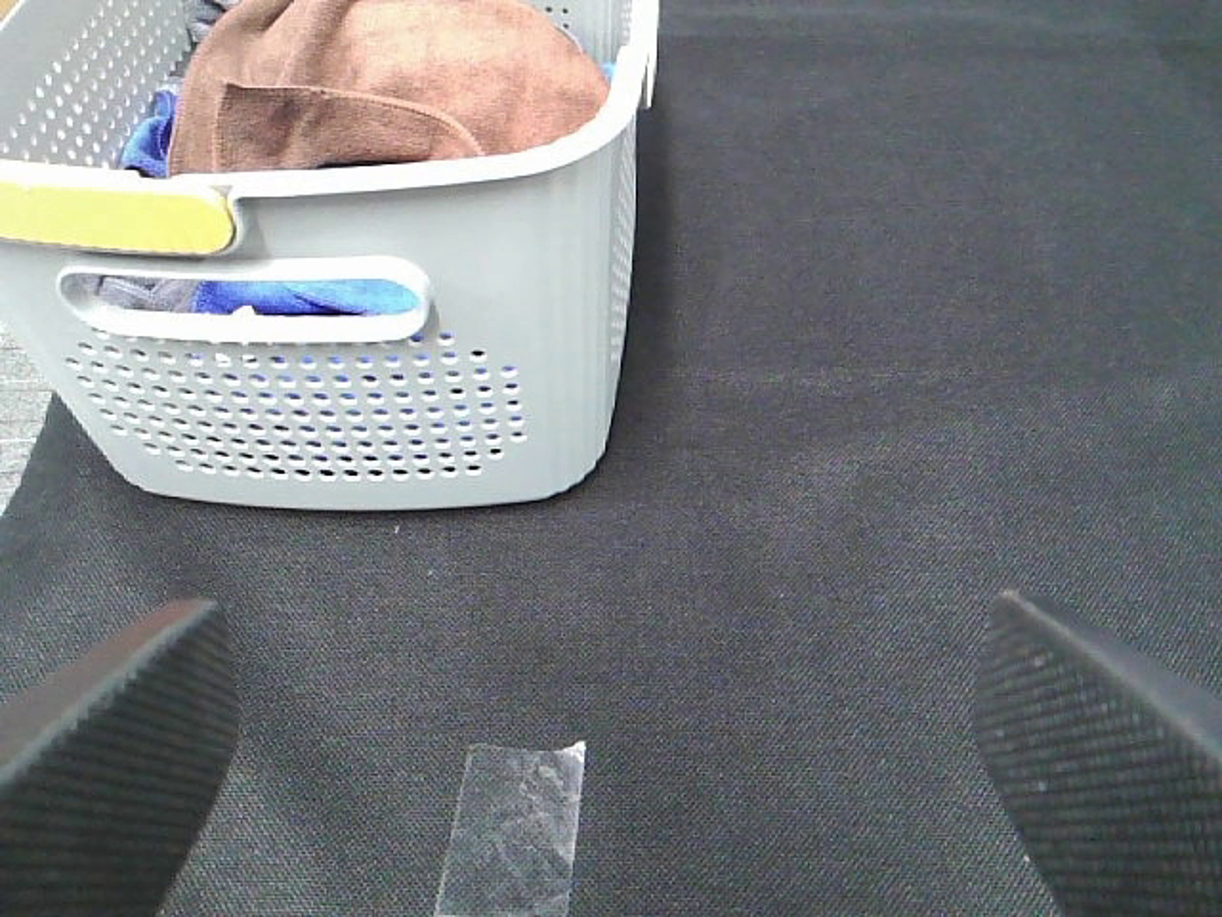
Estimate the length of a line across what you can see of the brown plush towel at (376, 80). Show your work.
Real span ≈ 20.3 cm
Edges: (183, 87), (601, 74)
Span in pixels = √((601 − 183)² + (87 − 74)²) = 418 px
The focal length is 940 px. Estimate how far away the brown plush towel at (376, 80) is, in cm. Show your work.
Distance = focal length × real span / span in pixels = 940 × 20.3 / 418 = 45.7 cm
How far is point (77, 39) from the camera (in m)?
0.43
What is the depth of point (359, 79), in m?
0.46
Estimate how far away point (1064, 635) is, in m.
0.10
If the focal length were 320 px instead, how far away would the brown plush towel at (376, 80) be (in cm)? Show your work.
Distance = focal length × real span / span in pixels = 320 × 20.3 / 418 = 15.5 cm
